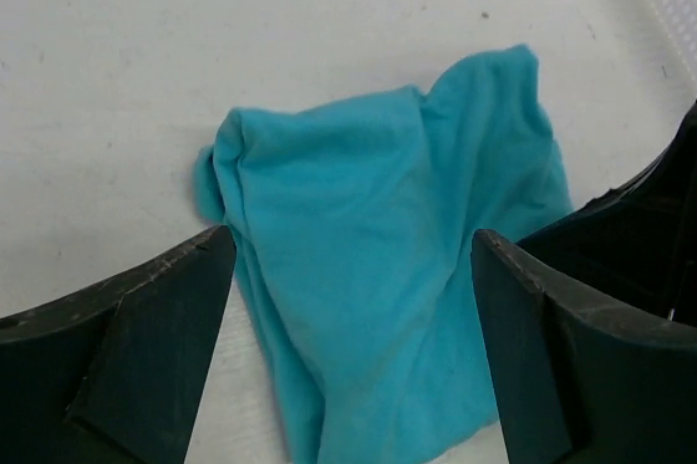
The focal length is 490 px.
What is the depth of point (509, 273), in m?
0.109
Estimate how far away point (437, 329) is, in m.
0.256
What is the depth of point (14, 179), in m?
0.240
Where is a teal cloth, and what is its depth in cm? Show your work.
Position in the image: (354, 200)
Edges: (360, 97), (440, 453)
Size in the image = sqrt((440 - 360)^2 + (453 - 97)^2) = 365 px
Actual size: about 18.8 cm
Distance = focal length * actual size / size in the image = 490 * 18.8 / 365 = 25.2 cm
